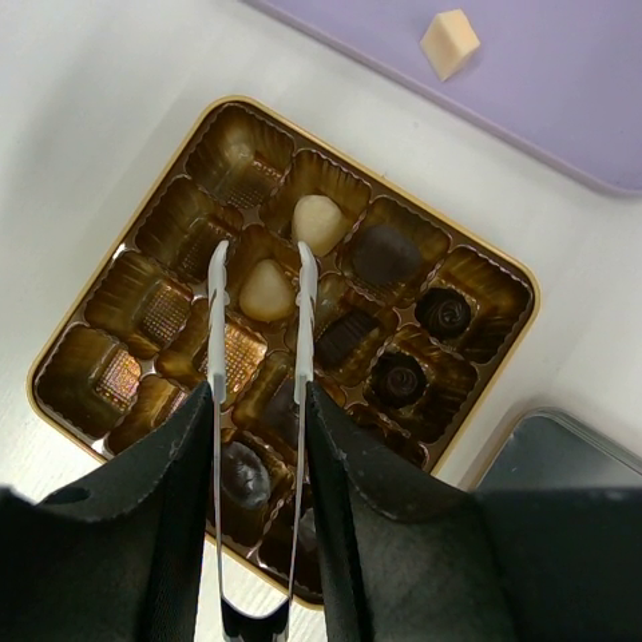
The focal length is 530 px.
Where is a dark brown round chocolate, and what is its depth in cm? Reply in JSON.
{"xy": [245, 478], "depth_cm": 24.9}
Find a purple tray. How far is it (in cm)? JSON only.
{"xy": [583, 83], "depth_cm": 29.0}
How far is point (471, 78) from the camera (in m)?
0.295
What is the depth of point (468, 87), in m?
0.295
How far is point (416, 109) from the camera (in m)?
0.298
